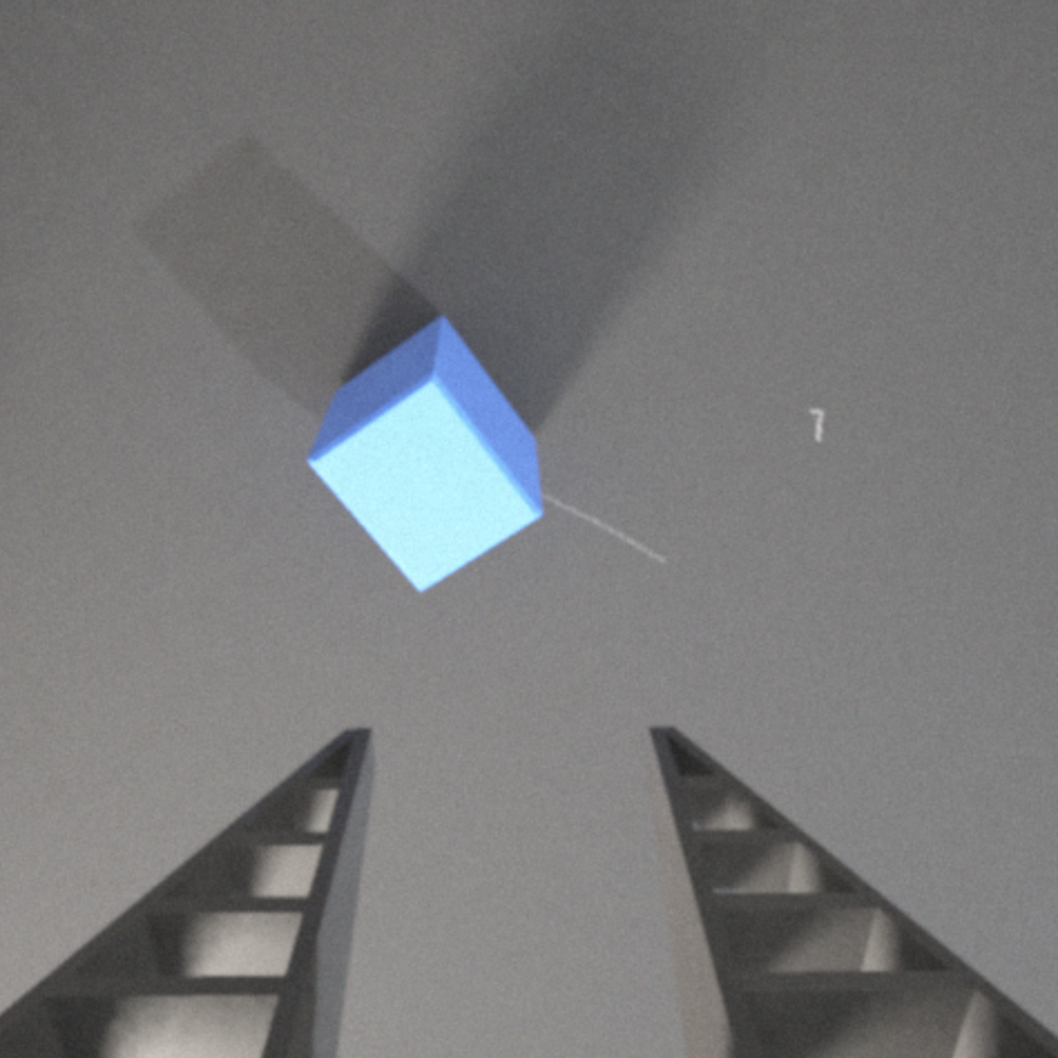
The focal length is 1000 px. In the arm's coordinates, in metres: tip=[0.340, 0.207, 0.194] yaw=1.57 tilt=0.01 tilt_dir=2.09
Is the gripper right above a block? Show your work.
Block: at (429, 456)
Where the gripper would land: (504, 486)
Offset right in the picture ≈ -0.017 m
Offset up in the picture ≈ 0.007 m
Picture right, in the arm's axes = (cos(yaw), sin(yaw)) = (cos(1.57), sin(1.57)) = (0.001, 1.000)
Picture up, in the arm's axes = (-sin(yaw), cos(yaw)) = (-1.000, 0.001)
Move = offset right · picture right + offset up · picture up = -0.017 · (0.001, 1.000) + 0.007 · (-1.000, 0.001) = (-0.007, -0.017) m
New position = tip + move = (0.340, 0.207) + (-0.007, -0.017) = (0.333, 0.190) m
Distance to move = √((-0.007)² + (-0.017)²) = 0.018 m
Lined up (within 0.02 m)? 0.018 < 0.02, so yes
